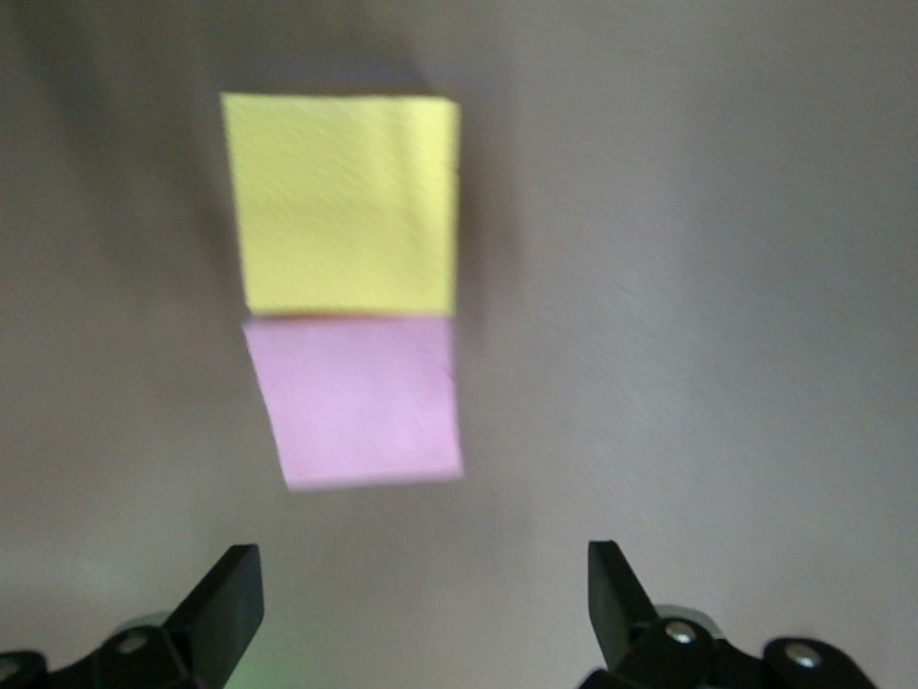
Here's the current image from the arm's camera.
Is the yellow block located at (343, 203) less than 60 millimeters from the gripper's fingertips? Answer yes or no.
No
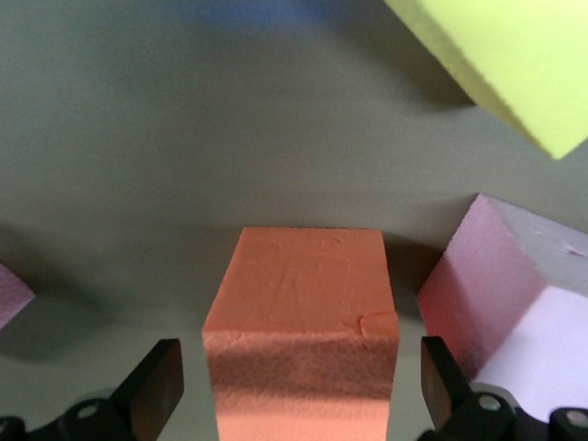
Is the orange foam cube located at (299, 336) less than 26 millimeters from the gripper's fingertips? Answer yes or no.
No
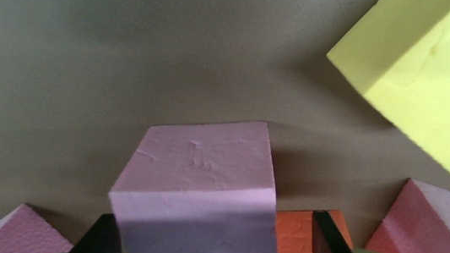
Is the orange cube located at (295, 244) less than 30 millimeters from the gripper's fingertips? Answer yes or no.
No
